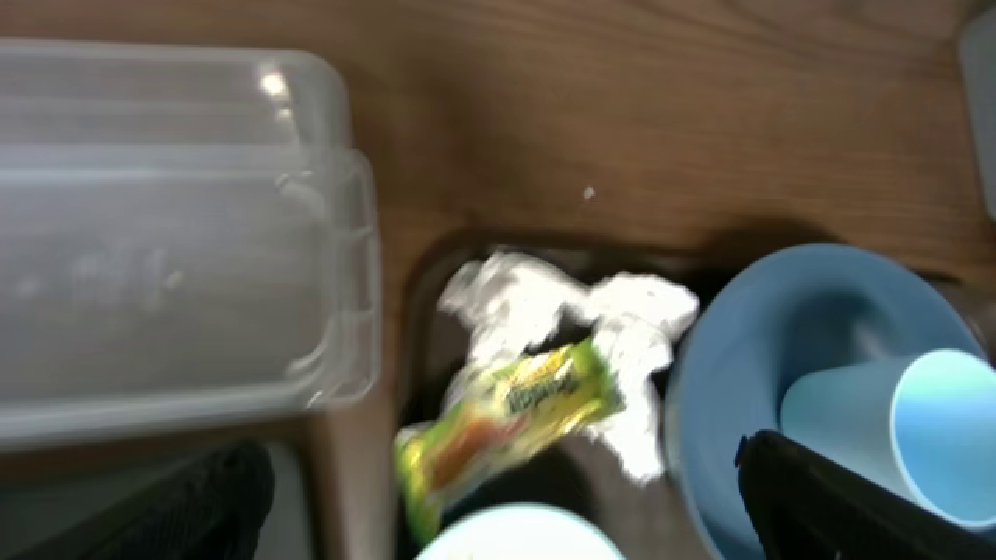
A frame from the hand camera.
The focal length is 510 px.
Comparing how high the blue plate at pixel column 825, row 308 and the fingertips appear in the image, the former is higher.
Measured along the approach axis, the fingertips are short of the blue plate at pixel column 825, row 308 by 21cm.
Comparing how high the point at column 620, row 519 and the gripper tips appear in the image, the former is lower.
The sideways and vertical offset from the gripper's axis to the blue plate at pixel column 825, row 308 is 20cm to the right and 8cm down.
